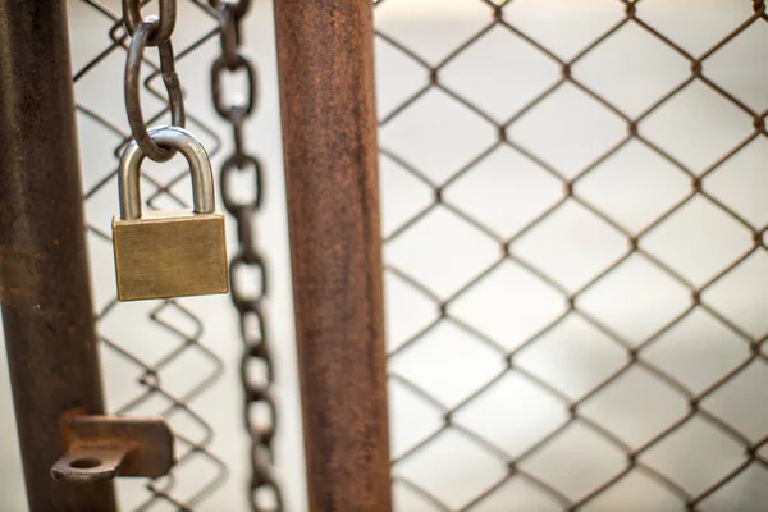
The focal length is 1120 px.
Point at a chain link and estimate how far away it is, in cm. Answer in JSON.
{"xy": [136, 88], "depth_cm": 44.0}
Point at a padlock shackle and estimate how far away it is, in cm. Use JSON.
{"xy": [188, 154], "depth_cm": 47.0}
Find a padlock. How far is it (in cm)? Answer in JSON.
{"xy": [169, 232], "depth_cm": 49.0}
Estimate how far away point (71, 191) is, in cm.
53.7
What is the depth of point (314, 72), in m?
0.474
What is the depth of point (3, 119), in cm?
51.9
